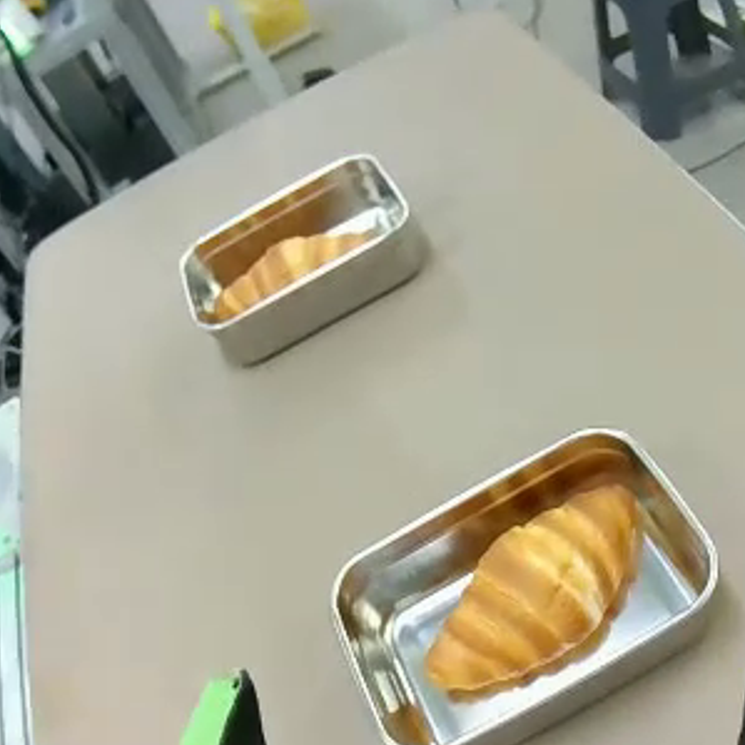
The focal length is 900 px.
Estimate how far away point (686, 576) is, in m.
0.464
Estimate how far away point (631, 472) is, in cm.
48.2
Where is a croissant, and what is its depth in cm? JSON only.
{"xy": [534, 589], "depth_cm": 45.3}
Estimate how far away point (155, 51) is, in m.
2.672
